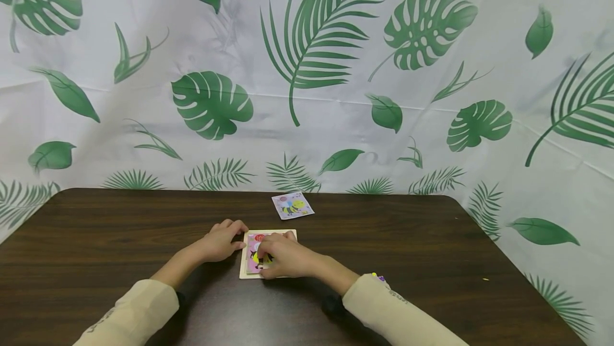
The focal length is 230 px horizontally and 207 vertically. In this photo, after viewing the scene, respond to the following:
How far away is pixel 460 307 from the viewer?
410mm

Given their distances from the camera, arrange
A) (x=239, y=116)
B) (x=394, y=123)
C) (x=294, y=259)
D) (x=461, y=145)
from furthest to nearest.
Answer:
(x=461, y=145) → (x=394, y=123) → (x=239, y=116) → (x=294, y=259)

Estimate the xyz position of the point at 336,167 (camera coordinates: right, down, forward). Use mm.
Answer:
(81, -17, 576)

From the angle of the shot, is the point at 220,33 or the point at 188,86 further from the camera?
the point at 188,86

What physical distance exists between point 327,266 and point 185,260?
0.203 m

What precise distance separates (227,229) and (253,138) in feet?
0.700

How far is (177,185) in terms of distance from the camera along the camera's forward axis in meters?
0.550

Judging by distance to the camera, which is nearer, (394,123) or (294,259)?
(294,259)

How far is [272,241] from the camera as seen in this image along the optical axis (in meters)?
0.386

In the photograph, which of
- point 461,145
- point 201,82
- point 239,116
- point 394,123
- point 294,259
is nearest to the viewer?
point 294,259

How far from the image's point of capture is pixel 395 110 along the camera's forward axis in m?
0.489

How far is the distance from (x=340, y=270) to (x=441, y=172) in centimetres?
47.7

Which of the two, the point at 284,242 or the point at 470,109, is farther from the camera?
the point at 470,109

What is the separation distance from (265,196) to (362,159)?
265 mm

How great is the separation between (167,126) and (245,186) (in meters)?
0.222

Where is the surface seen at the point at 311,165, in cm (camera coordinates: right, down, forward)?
(1.7, -2.3, 56.2)

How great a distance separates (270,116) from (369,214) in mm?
363

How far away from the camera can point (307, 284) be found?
40.9 cm

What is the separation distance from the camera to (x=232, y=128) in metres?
0.468

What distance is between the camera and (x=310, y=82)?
16.94 inches

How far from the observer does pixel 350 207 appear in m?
0.605

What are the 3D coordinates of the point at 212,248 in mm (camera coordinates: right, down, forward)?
(-145, 130, 360)

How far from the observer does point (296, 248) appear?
0.372 metres
